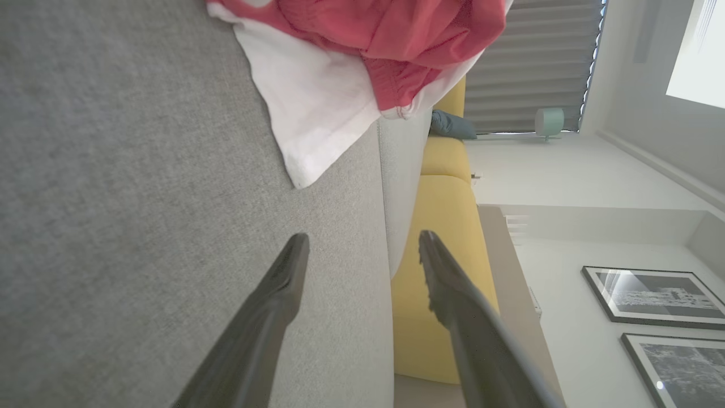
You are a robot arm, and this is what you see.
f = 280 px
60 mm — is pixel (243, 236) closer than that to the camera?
Nope.

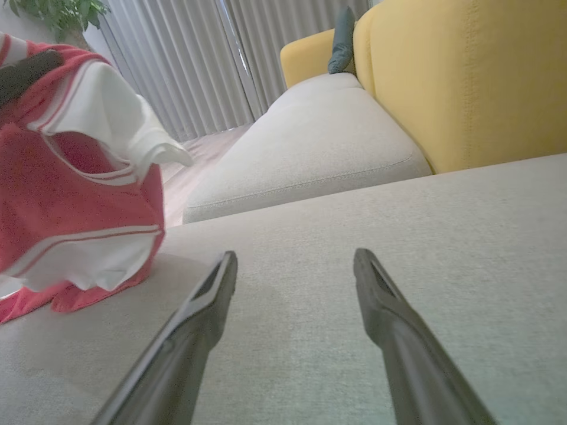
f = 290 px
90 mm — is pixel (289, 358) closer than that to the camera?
Nope.

